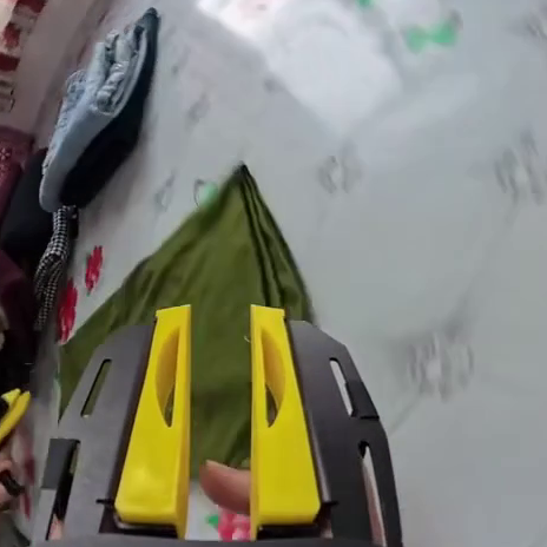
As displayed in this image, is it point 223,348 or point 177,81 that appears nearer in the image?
point 223,348

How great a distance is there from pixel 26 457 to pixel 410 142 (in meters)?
1.08

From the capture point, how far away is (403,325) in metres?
0.18

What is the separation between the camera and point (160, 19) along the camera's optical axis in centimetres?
53.3

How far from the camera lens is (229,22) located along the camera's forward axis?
0.36m

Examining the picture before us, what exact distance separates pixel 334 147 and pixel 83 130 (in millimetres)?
366

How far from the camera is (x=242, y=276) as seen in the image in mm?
251

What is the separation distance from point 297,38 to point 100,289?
0.41 m

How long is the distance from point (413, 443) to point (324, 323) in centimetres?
8.8

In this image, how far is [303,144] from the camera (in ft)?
0.82

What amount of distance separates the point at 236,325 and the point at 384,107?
0.19 m

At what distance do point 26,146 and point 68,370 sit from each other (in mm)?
1509

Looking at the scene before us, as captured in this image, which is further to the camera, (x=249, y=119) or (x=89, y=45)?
(x=89, y=45)

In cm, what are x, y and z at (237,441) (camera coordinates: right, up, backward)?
(-2.2, -12.0, -21.7)

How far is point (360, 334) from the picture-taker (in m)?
0.19

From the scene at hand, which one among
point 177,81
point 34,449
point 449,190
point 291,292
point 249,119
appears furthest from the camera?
point 34,449

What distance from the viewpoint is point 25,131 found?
136.0 centimetres

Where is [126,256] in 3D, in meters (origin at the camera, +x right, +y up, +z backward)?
(-0.190, 0.026, -0.404)

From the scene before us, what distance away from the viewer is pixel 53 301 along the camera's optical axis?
0.61 m

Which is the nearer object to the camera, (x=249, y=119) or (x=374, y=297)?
(x=374, y=297)

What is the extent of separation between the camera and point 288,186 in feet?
0.82

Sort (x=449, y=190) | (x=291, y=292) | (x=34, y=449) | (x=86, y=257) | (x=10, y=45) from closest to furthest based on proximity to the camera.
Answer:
1. (x=449, y=190)
2. (x=291, y=292)
3. (x=86, y=257)
4. (x=34, y=449)
5. (x=10, y=45)

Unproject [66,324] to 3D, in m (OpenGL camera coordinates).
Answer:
(-0.386, -0.091, -0.533)
